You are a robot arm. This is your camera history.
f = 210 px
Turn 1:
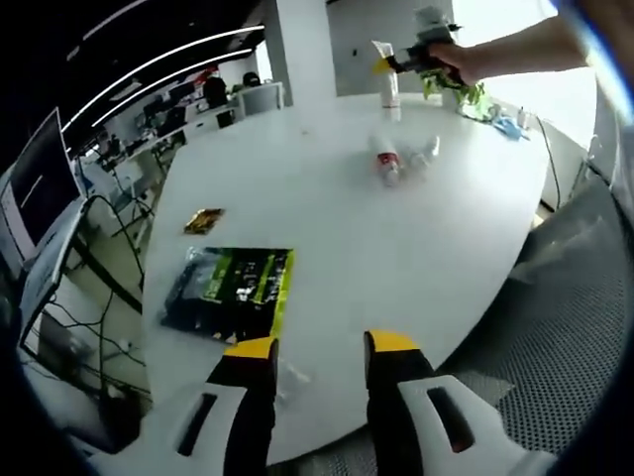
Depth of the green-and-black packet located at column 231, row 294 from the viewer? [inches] approximately 7.9 inches
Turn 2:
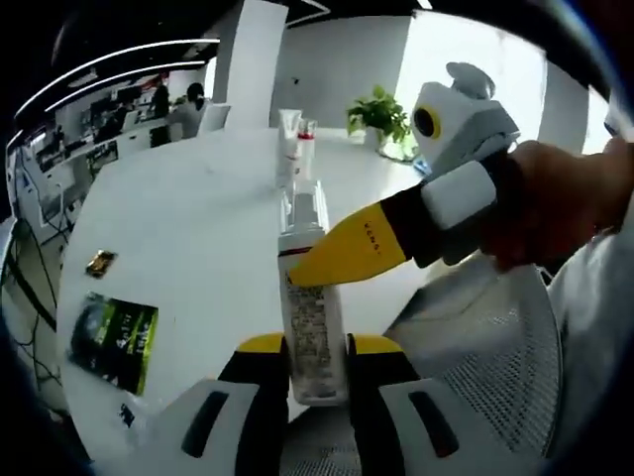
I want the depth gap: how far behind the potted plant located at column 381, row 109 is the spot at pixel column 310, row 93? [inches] approximately 68.5 inches
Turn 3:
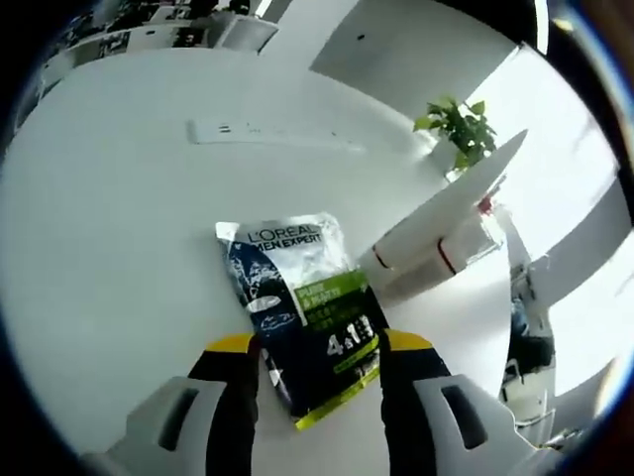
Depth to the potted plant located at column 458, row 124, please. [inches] approximately 23.6 inches
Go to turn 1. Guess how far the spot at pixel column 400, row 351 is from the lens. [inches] approximately 3.2 inches
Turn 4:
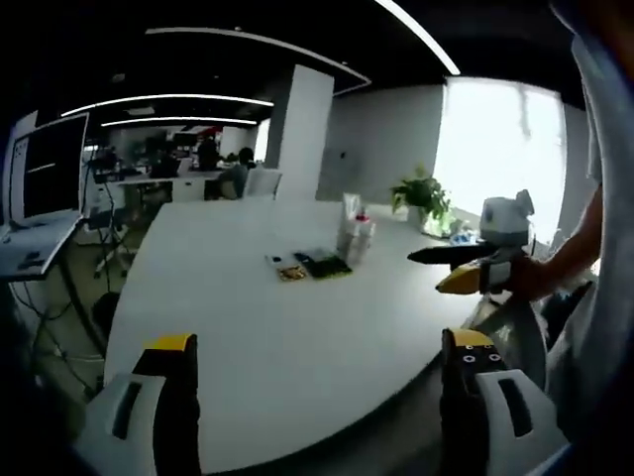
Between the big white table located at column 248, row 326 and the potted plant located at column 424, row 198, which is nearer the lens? the big white table
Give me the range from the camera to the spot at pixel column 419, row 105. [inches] approximately 92.3 inches
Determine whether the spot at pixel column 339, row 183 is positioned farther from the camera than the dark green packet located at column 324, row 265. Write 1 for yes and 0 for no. 1
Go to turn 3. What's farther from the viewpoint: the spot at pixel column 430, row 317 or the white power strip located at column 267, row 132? the white power strip located at column 267, row 132
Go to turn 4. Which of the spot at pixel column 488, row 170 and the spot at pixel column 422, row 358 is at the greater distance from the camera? the spot at pixel column 488, row 170
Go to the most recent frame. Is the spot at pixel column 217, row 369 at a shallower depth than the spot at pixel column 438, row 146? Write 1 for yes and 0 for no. 1
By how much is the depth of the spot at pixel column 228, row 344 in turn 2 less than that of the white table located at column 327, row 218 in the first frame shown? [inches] 3.4 inches
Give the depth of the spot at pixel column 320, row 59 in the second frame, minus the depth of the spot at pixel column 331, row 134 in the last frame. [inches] -59.8 inches
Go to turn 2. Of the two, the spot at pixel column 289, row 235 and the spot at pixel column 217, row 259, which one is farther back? the spot at pixel column 217, row 259
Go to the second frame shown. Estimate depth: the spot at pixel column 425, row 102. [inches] approximately 4.2 inches
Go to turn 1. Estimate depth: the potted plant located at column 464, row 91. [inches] approximately 26.6 inches
